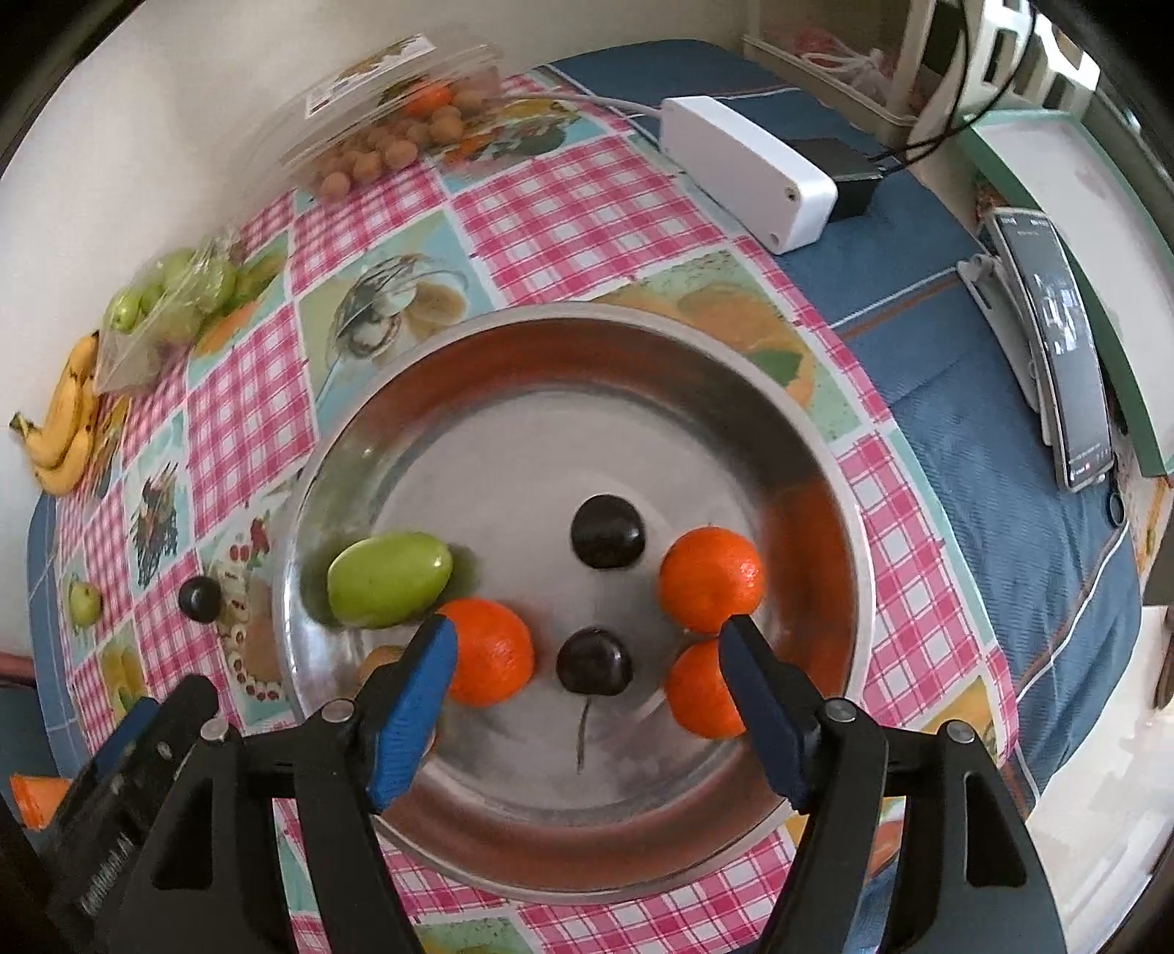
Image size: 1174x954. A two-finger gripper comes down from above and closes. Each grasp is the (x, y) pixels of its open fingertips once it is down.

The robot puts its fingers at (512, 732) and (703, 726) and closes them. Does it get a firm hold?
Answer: No

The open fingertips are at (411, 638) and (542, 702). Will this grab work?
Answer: No

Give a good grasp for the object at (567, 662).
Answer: [[548, 621], [651, 699]]

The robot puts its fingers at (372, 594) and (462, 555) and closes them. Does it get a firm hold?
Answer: No

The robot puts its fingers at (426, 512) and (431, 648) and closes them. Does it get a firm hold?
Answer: Yes

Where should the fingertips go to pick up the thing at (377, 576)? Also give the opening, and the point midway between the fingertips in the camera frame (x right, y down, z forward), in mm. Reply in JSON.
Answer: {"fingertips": [[372, 522], [448, 633]], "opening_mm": 60, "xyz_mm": [-74, 30, 176]}

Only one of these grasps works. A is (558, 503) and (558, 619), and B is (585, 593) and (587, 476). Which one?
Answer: B

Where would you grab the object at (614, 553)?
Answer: [[550, 564], [664, 506]]

